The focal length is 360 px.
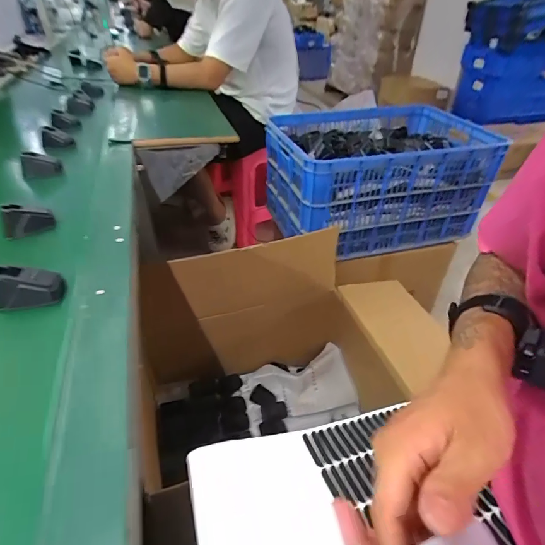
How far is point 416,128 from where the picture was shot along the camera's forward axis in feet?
3.910

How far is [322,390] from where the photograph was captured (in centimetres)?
96.1

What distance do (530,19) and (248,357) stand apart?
2.348 m

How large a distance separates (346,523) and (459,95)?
109.49 inches

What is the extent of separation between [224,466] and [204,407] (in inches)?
26.13

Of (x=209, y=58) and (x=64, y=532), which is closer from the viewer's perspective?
(x=64, y=532)

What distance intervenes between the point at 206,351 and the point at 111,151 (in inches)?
21.34

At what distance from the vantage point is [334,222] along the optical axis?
94.5cm

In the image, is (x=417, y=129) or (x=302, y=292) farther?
(x=417, y=129)

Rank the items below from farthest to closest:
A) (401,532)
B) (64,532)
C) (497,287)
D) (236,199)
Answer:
(236,199) > (64,532) > (497,287) > (401,532)

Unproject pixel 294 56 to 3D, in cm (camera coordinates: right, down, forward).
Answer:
(8.2, -81.4, 136.3)

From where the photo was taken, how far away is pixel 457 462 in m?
0.200

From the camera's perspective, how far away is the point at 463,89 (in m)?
2.345

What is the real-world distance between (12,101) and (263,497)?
6.248 ft

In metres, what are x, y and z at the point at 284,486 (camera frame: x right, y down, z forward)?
(0.010, 0.185, 0.312)

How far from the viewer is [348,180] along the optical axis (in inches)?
34.10

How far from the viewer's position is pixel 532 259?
0.297 m

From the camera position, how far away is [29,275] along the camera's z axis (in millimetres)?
401

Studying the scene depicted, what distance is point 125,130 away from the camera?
89.5 centimetres

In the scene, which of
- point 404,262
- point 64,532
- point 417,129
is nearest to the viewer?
point 64,532

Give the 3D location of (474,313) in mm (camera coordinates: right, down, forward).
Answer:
(177, 36, 317)

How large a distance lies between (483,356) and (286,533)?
205mm

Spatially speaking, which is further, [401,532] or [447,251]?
[447,251]
